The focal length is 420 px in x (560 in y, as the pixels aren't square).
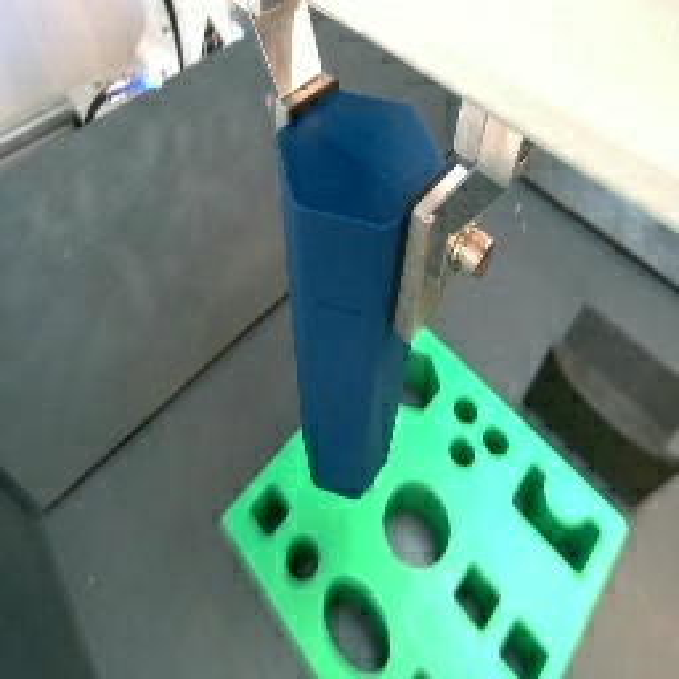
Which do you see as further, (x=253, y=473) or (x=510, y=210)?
(x=510, y=210)

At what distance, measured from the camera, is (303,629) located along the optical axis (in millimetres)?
295

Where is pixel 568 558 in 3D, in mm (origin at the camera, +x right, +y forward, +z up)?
(201, 349, -137)

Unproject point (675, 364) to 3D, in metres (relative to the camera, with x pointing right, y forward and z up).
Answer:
(0.374, 0.447, -0.018)

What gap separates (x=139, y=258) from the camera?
0.404m

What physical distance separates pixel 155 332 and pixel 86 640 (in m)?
0.208

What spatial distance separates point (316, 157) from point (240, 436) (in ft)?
1.070

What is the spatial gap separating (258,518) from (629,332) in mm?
434

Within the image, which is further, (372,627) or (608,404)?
(608,404)

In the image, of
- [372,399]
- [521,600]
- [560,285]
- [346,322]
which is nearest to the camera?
[346,322]

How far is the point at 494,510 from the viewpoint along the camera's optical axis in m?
0.331

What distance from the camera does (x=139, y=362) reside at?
411 mm

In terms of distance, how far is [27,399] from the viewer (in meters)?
0.357

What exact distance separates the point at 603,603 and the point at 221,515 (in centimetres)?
33.4

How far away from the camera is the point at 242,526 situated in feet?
1.079

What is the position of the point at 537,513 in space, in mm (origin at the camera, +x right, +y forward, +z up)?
(175, 351, -109)

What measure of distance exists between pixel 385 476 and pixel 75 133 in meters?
0.349

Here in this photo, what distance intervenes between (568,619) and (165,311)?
0.401 metres

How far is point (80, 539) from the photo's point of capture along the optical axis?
37.4cm

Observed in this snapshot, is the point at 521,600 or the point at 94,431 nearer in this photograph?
the point at 521,600

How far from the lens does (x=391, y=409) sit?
190mm

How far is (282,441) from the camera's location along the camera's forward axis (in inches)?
16.34

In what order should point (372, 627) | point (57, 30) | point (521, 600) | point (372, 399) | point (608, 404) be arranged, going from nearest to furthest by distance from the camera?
point (372, 399) → point (521, 600) → point (372, 627) → point (608, 404) → point (57, 30)
